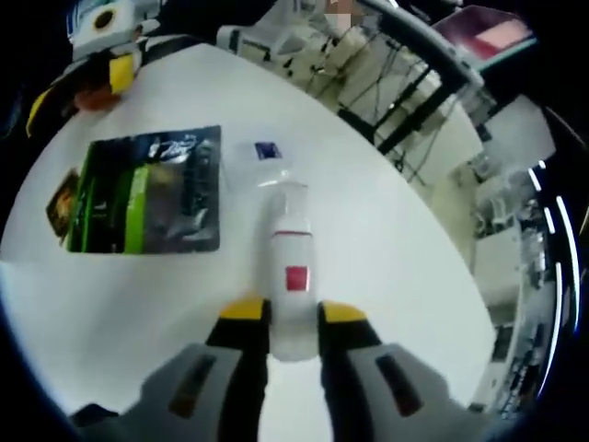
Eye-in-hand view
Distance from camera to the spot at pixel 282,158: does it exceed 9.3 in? No.
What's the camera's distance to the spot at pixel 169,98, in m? 0.161 m.
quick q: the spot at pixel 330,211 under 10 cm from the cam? No.
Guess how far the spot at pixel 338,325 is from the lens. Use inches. 3.3 in.
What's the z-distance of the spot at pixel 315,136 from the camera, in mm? 204 mm.
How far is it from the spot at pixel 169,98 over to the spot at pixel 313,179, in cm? 19.6 cm.
